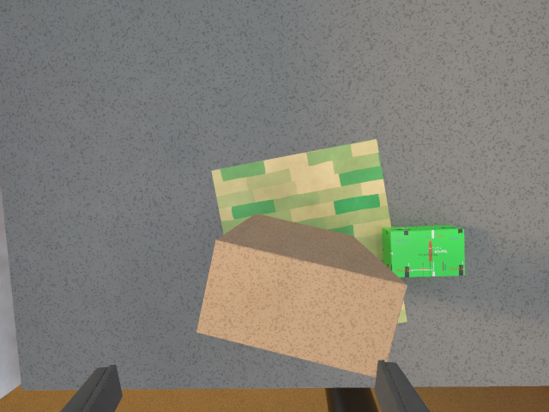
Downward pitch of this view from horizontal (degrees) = 85
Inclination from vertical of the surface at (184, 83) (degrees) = 90
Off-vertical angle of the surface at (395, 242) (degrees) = 89
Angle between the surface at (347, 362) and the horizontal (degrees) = 0
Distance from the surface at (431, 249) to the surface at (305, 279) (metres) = 0.267
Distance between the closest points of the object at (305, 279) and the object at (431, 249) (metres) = 0.043
